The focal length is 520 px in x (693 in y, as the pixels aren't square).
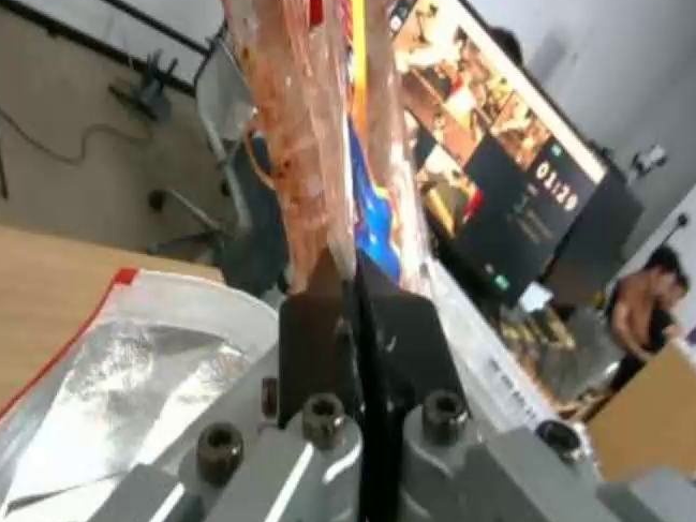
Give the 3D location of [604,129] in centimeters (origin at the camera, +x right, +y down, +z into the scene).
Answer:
(238.2, -92.2, 512.8)

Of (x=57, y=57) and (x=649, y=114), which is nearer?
(x=57, y=57)

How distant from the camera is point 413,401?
10.4 centimetres

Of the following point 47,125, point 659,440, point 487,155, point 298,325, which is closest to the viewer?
point 298,325

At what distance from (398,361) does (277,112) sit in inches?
2.54

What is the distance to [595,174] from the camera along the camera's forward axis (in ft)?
4.392

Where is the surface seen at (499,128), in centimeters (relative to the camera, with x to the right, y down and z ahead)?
(36.6, -24.4, 132.4)

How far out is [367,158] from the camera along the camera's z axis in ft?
0.522

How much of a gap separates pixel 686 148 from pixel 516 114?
15.210ft

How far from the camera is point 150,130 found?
2.698 metres

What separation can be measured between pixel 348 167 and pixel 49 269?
21.69 inches

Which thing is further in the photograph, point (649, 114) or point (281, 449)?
point (649, 114)

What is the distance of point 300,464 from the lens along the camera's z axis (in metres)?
0.083

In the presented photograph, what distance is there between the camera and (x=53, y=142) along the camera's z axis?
2102mm

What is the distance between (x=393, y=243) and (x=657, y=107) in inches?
228.97

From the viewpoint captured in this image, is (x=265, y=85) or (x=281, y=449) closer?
(x=281, y=449)

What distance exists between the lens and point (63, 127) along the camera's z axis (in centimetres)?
220.1

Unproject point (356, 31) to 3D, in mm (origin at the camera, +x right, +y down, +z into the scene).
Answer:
(2, -51, 157)

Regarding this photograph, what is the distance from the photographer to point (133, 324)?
0.239m

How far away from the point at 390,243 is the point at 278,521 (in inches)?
3.85

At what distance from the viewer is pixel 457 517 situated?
3.67 inches

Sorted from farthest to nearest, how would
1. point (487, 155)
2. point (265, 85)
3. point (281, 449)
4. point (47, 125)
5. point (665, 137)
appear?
point (665, 137), point (47, 125), point (487, 155), point (265, 85), point (281, 449)

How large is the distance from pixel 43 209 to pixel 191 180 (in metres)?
0.900
